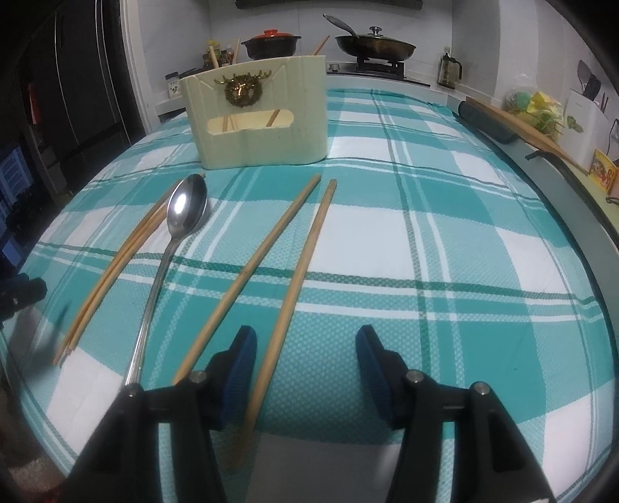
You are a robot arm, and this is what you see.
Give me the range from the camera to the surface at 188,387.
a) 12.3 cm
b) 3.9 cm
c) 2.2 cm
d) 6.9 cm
d
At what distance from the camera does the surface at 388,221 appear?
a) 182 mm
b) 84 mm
a
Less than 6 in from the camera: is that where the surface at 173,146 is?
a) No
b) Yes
a
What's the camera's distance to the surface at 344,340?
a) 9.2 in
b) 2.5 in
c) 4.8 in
c
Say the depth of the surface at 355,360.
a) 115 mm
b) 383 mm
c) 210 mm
a
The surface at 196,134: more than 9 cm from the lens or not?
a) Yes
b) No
a
